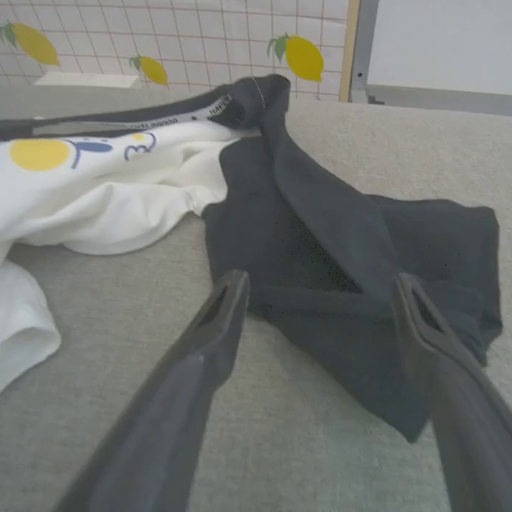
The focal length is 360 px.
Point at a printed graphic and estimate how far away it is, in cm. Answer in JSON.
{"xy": [305, 58], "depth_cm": 70.2}
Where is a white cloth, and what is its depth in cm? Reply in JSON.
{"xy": [104, 217], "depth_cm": 17.4}
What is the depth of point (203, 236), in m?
0.20
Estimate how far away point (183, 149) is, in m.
0.21
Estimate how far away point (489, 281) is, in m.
0.18
